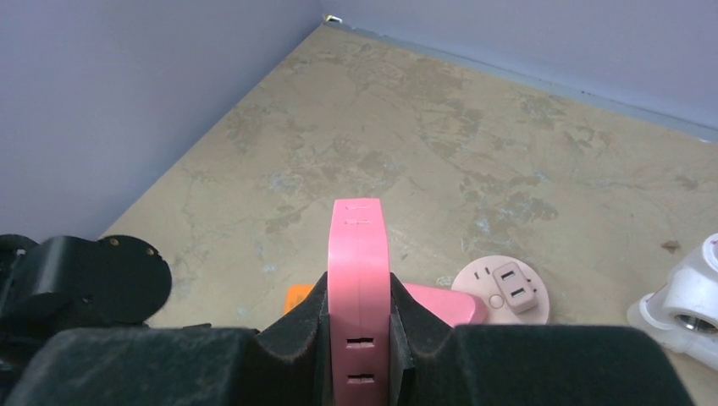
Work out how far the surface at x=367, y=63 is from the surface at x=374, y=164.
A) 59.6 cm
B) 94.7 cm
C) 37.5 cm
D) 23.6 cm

D

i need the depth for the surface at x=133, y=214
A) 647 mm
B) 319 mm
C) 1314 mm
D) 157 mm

A

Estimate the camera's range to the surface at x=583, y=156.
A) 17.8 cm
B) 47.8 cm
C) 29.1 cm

B

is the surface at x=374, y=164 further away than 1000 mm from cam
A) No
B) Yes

A

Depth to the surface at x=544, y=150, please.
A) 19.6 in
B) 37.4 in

A

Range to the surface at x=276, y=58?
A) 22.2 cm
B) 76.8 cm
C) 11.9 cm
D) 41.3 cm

B

